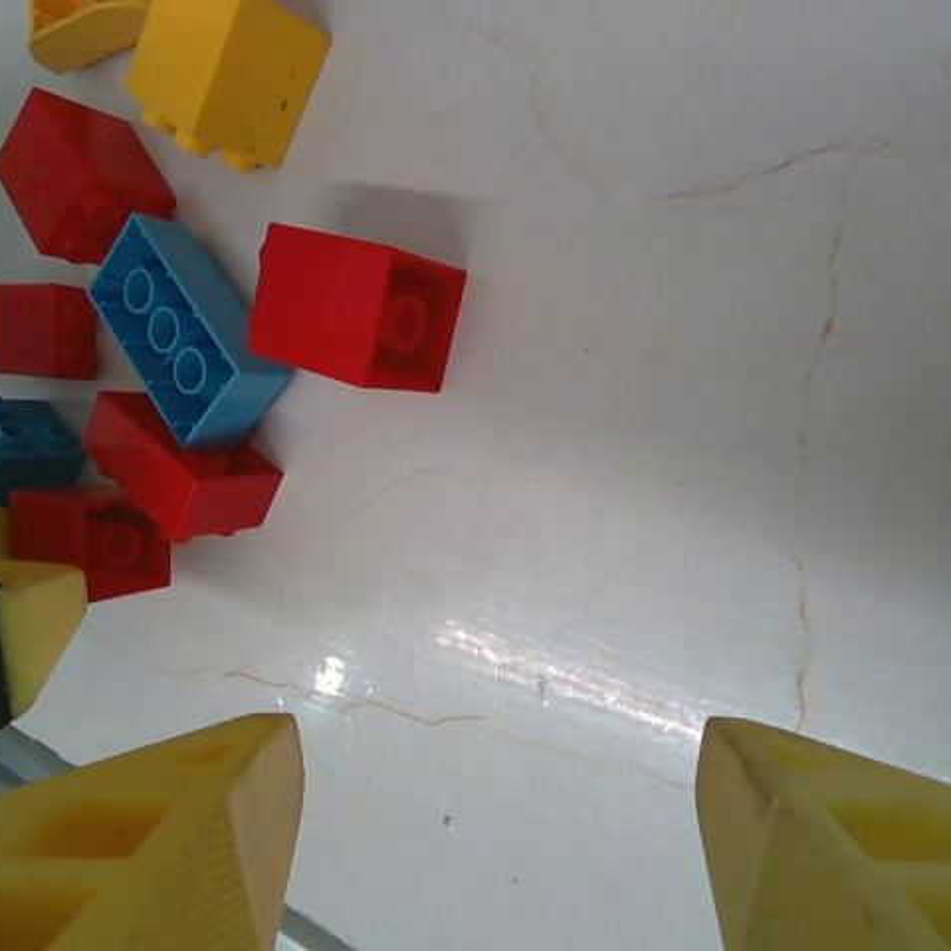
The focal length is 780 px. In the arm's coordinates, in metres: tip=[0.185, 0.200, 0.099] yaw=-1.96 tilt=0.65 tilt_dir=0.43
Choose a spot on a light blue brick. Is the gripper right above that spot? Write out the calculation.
Light blue brick: at (173, 312)
Where the gripper would land: (694, 615)
Gap right in the image ≈ -0.138 m
Gap up in the image ≈ 0.074 m
Image right, in the arm's axes = (cos(yaw), sin(yaw)) = (cos(-1.96), sin(-1.96)) = (-0.379, -0.925)
Image up, in the arm's axes = (-sin(yaw), cos(yaw)) = (0.925, -0.379)
Move = gap right × image right + gap up × image up = -0.138 × (-0.379, -0.925) + 0.074 × (0.925, -0.379) = (0.121, 0.100) m
New position = tip + move = (0.185, 0.200) + (0.121, 0.100) = (0.306, 0.300) m
Distance to move = √(0.121² + 0.100²) = 0.157 m
Lined up (within 0.02 m)? 0.157 ≥ 0.02, so no
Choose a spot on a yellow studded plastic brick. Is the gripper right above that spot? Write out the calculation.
Yellow studded plastic brick: at (222, 78)
Where the gripper would land: (694, 615)
Gap right in the image ≈ -0.111 m
Gap up in the image ≈ 0.129 m
Image right, in the arm's axes = (cos(yaw), sin(yaw)) = (cos(-1.96), sin(-1.96)) = (-0.379, -0.925)
Image up, in the arm's axes = (-sin(yaw), cos(yaw)) = (0.925, -0.379)
Move = gap right × image right + gap up × image up = -0.111 × (-0.379, -0.925) + 0.129 × (0.925, -0.379) = (0.161, 0.054) m
New position = tip + move = (0.185, 0.200) + (0.161, 0.054) = (0.346, 0.254) m
Distance to move = √(0.161² + 0.054²) = 0.170 m
Lined up (within 0.02 m)? 0.170 ≥ 0.02, so no
